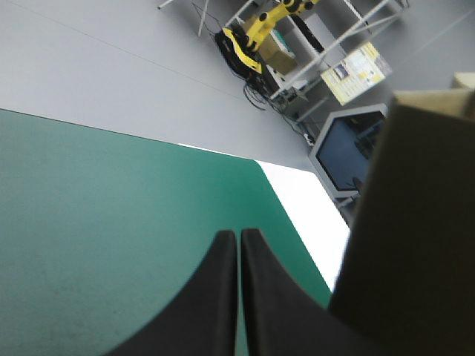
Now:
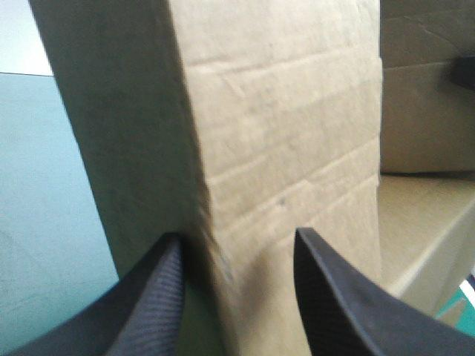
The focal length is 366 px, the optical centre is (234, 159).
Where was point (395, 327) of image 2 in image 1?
on the gripper
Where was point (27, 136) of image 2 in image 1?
out of view
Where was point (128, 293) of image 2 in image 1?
on the gripper
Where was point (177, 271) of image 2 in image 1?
on the gripper
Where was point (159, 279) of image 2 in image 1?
on the gripper
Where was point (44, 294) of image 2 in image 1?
out of view
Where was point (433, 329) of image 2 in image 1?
on the gripper
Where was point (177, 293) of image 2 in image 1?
on the gripper
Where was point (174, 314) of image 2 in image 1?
on the gripper
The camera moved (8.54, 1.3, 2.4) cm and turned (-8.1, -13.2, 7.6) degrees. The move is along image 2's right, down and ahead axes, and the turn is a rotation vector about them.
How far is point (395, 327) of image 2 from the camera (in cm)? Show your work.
Match in image 1: it moves with the camera, so can't triangulate
Estimated depth ~ 6.5 cm
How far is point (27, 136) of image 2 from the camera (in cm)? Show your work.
Match in image 1: out of view, so can't triangulate
Estimated depth ~ 49.1 cm
